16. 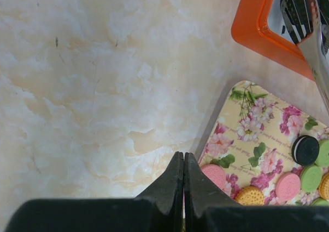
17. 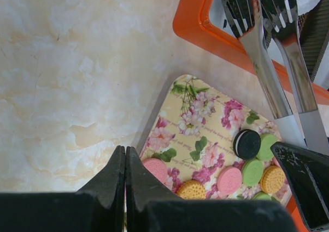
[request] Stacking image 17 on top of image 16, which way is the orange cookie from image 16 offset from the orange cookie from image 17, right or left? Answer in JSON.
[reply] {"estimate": "right"}
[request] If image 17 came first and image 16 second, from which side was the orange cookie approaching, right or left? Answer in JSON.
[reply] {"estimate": "left"}
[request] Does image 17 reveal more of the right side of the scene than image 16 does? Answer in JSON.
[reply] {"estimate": "yes"}
